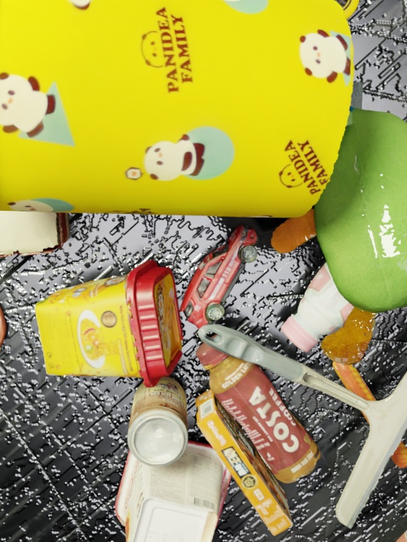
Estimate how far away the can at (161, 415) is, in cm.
71.1
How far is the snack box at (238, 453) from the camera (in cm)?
74.6
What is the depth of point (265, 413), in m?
0.717
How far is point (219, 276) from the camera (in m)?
0.699
